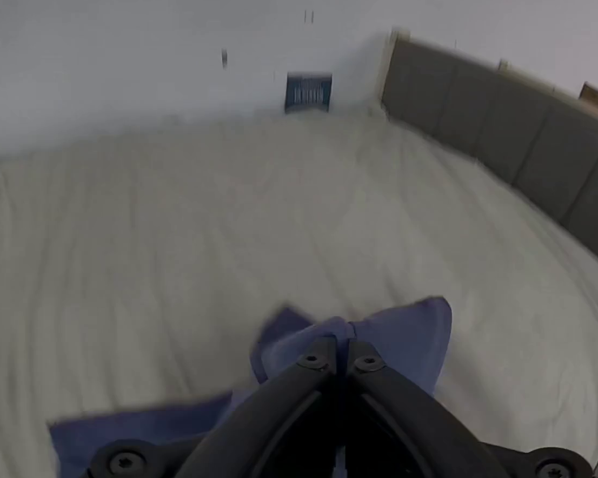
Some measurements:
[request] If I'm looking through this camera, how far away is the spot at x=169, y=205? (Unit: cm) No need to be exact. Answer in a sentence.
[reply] The distance between the lens and the spot at x=169, y=205 is 52 cm.
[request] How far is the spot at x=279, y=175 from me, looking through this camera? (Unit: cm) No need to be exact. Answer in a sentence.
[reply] The photo places the spot at x=279, y=175 at a depth of 63 cm.
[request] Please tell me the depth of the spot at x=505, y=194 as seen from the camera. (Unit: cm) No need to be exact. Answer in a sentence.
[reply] The spot at x=505, y=194 is at a depth of 59 cm.
